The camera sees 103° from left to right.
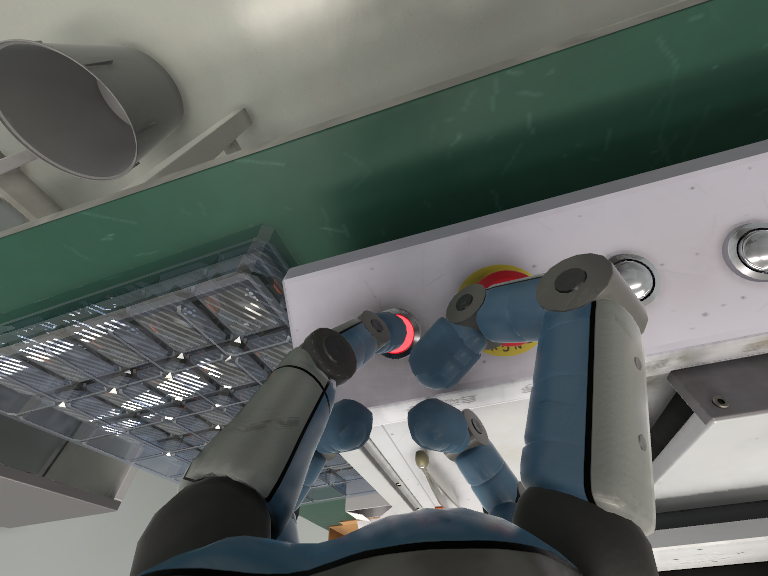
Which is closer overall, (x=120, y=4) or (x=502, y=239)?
(x=502, y=239)

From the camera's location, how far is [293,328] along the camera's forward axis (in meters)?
0.15

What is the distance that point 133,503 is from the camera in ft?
3.23

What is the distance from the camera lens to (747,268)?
0.11 m

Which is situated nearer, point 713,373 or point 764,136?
point 713,373

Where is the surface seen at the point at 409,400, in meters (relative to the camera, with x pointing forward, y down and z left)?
(0.133, 0.049, -0.011)

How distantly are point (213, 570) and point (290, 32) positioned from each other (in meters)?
0.96

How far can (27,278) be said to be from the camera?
0.24 metres

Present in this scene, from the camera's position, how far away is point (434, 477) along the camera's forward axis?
0.18 metres

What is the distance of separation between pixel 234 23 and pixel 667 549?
105.2cm

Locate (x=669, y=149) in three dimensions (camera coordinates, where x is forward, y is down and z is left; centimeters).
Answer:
(20.2, -9.1, -18.8)

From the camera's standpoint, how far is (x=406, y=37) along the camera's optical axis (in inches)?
29.18

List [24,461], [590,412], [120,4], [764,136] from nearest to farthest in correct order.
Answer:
[590,412]
[764,136]
[120,4]
[24,461]

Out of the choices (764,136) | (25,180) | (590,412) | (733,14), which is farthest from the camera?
(25,180)

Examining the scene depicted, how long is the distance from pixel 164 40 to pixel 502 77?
36.54 inches

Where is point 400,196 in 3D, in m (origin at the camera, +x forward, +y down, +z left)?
(0.214, -0.064, -0.012)

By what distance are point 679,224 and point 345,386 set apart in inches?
6.02

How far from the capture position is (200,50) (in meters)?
0.74

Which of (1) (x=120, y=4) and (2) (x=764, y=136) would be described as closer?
(2) (x=764, y=136)

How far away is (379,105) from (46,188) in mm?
1277

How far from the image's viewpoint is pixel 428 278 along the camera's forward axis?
13.8 centimetres

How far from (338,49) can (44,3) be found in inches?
25.15

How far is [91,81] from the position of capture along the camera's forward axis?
75.0cm
